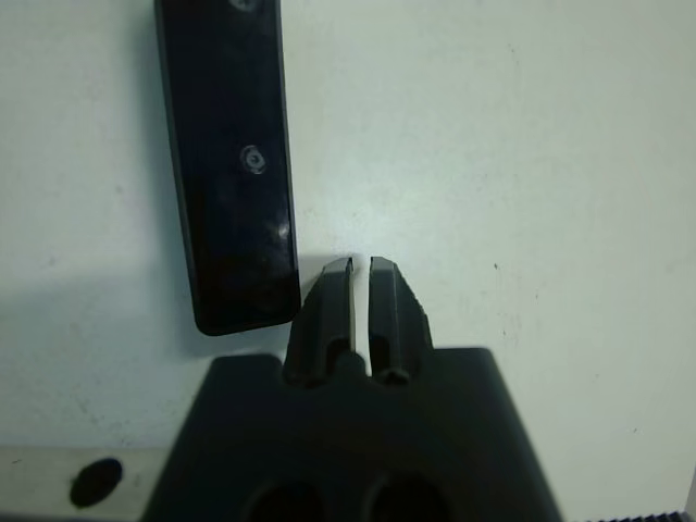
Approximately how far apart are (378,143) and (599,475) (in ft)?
1.023

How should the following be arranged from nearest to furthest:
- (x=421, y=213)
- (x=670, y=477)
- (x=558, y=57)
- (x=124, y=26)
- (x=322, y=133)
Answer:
(x=124, y=26)
(x=322, y=133)
(x=421, y=213)
(x=558, y=57)
(x=670, y=477)

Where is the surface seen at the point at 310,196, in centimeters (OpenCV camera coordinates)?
(-1.6, -2.7, 10.6)

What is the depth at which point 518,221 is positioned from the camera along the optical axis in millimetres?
157

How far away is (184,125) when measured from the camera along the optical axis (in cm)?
7.9

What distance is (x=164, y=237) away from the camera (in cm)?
8.8

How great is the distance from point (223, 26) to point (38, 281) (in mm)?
77

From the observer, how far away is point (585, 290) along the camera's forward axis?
0.196 metres

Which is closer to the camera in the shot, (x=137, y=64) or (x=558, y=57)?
(x=137, y=64)

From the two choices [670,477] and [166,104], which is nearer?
[166,104]

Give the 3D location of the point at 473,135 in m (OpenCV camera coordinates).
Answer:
(0.047, -0.060, 0.134)

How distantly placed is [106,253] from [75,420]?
47 millimetres

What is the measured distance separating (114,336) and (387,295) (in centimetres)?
7.5

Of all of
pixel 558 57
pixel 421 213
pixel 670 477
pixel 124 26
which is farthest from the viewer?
pixel 670 477

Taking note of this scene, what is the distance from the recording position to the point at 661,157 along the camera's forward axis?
0.213 metres

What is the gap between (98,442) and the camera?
0.091 metres

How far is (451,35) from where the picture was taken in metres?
0.120

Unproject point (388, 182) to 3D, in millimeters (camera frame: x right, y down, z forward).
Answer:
(11, -36, 119)

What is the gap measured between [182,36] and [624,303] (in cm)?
27.9

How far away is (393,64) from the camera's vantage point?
0.366 feet

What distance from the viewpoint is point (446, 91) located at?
0.124 metres

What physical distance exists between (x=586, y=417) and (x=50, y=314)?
29.2cm
